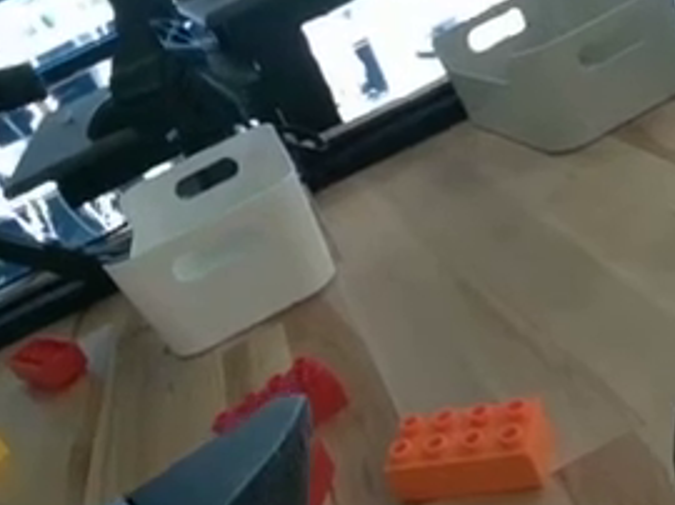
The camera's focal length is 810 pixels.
**Question:** What's the grasp width for the orange block at pixel <468, 451> in cm? A rough figure will do.
**Answer:** 3

**Question:** Give an estimate of the distance between the red block at pixel <46, 361> and the orange block at pixel <468, 451>. Measure in cm. A rough figure will do.
**Answer:** 39

**Question:** Looking at this photo, what's the depth of the orange block at pixel <468, 451> in cm? A rough figure will do.
**Answer:** 32

**Question:** Tell me the actual length of the orange block at pixel <468, 451>. Measure in cm. A rough figure will do.
**Answer:** 7

